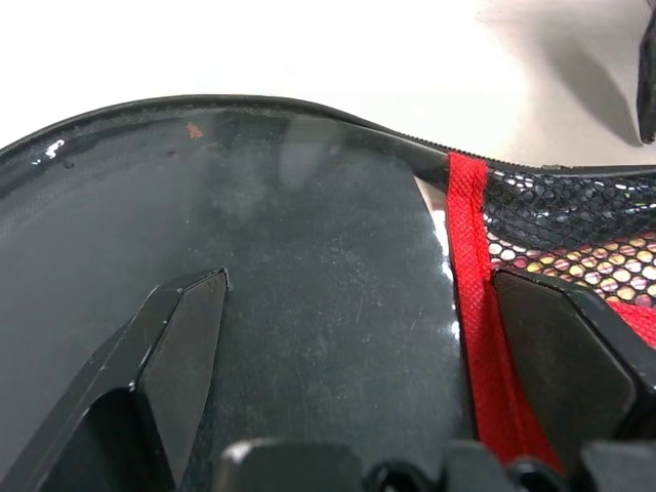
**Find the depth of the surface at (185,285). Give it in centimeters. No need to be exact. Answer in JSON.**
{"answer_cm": 8}

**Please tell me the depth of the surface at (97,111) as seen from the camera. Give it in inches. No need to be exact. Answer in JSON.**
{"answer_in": 5}

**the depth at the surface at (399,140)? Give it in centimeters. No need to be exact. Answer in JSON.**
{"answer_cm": 13}

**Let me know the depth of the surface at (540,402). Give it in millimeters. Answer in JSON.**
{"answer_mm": 81}

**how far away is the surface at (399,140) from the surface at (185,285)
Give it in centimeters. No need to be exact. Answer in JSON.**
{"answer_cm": 8}

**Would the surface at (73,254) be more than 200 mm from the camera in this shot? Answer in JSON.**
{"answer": false}

